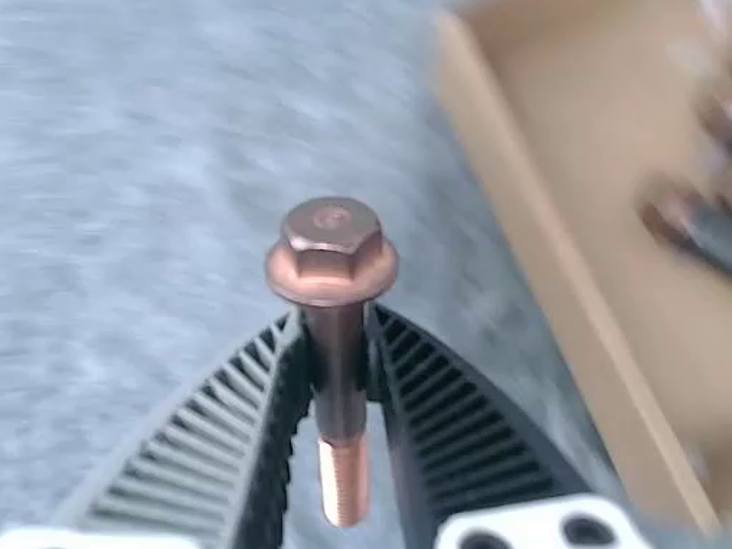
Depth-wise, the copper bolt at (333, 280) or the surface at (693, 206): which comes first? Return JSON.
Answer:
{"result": "copper bolt at (333, 280)"}
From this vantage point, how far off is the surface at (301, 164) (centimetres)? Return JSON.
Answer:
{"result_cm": 22.7}
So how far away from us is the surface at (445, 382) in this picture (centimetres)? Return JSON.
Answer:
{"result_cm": 10.7}
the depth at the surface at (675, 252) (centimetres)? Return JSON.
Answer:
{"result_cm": 22.5}
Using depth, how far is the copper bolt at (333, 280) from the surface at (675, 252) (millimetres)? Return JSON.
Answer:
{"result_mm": 164}
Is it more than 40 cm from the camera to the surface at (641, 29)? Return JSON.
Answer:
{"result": false}
